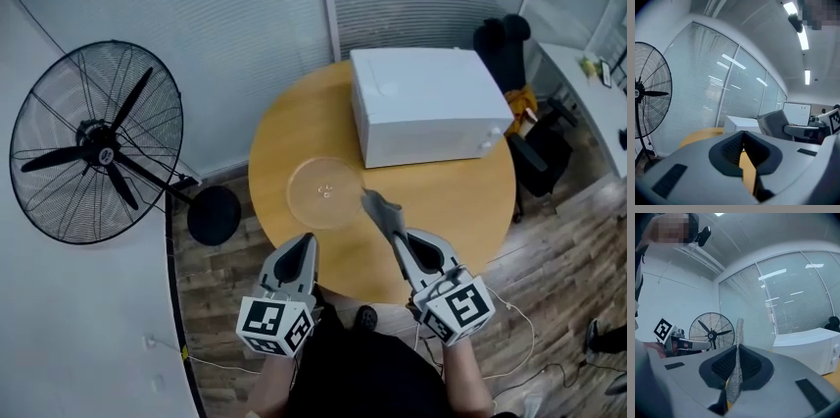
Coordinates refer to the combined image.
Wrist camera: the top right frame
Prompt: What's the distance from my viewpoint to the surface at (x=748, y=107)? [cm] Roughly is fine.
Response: 132 cm

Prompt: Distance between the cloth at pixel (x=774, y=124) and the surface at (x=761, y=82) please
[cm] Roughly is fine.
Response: 160 cm

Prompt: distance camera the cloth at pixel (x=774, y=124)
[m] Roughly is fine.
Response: 0.15 m

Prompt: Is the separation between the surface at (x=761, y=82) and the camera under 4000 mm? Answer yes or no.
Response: yes

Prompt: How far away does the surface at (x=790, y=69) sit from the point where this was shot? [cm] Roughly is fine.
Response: 188 cm

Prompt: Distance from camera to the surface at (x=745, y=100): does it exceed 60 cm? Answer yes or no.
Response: yes

